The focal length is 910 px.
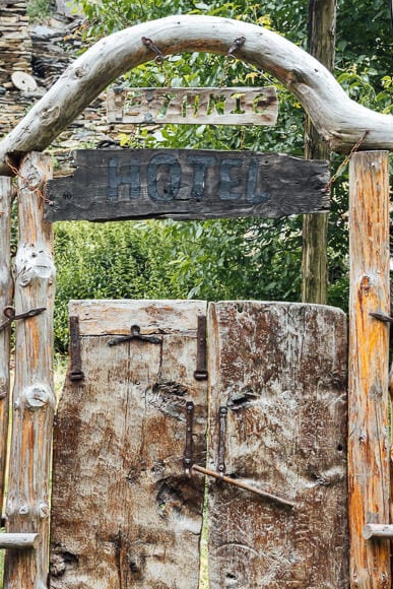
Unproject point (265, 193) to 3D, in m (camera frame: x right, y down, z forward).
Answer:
(0.32, -0.46, 4.22)

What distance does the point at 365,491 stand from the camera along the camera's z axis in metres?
4.18

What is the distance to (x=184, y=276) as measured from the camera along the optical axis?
829 cm

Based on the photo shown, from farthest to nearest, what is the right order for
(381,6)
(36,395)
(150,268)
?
(150,268)
(381,6)
(36,395)

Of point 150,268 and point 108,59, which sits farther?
point 150,268

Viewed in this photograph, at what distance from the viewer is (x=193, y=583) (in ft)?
13.9

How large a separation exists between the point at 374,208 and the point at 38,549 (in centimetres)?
220

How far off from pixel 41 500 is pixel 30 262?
109 centimetres

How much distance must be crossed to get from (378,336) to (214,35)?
1.59m

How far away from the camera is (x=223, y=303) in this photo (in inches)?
170

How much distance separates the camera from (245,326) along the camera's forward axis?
4.29m

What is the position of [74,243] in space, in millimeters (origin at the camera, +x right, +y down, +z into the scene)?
(-1551, -651, 11665)

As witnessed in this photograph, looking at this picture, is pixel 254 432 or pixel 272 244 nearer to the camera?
pixel 254 432

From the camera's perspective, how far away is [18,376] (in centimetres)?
423

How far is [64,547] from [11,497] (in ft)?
1.15

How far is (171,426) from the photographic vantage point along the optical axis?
428 centimetres

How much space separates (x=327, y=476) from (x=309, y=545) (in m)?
0.33

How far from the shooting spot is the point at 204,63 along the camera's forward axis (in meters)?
7.61

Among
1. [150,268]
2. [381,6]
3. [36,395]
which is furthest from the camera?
[150,268]

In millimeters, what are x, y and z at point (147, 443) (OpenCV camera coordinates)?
(-229, 700, 4274)

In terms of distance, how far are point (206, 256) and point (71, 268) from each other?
3.24 m

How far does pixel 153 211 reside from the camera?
4.23 meters

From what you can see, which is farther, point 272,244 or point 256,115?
point 272,244
